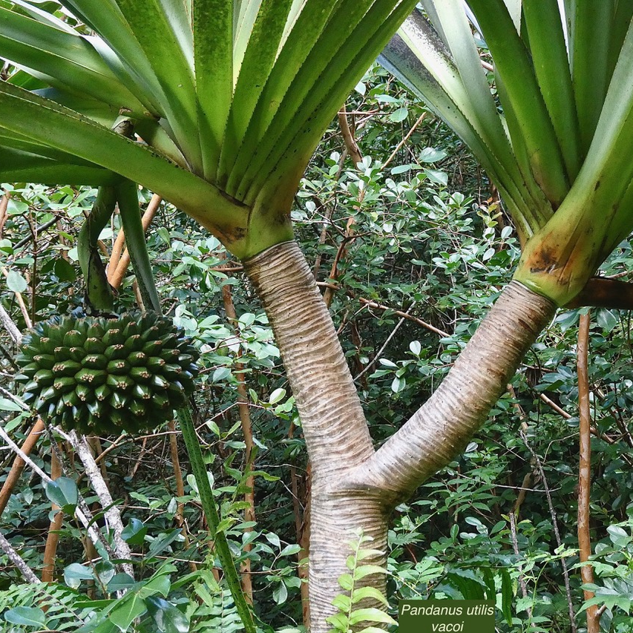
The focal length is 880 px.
How distant is the round segmented fruit at (107, 372) from the green stalk at (215, 518)? Use a full sentence. Answer: Measured point to point, the green stalk at (215, 518) and the round segmented fruit at (107, 372) are 0.20 m apart.
How long is the round segmented fruit at (107, 372) please? Use a full sentence. Answer: The estimated length of the round segmented fruit at (107, 372) is 0.19 m.
